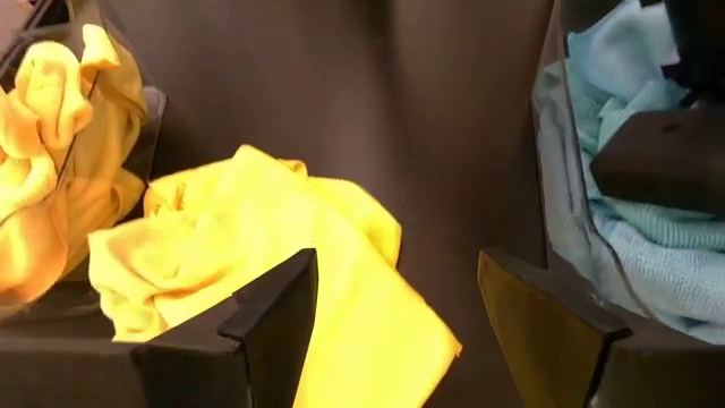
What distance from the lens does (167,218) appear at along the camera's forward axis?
237 mm

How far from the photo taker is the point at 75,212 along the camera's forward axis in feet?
0.826

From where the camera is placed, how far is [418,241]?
26.8cm

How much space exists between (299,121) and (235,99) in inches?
2.97

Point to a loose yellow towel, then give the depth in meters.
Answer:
(261, 227), 0.249 meters

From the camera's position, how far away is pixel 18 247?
8.49 inches

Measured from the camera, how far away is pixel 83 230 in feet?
0.852

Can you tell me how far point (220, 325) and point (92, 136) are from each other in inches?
10.49

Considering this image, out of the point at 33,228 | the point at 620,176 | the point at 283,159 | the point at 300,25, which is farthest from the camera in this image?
the point at 300,25

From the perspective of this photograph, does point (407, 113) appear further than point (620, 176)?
Yes

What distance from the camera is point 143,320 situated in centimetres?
21.0

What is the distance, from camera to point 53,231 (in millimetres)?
233

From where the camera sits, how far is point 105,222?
27.5 cm

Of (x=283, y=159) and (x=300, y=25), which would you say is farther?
(x=300, y=25)

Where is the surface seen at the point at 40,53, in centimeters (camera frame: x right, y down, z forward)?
(-20.8, -9.8, 23.2)

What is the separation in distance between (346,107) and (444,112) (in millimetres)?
89

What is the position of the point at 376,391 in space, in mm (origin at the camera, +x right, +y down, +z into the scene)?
(6, 107, 214)

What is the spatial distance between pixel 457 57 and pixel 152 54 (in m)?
0.328
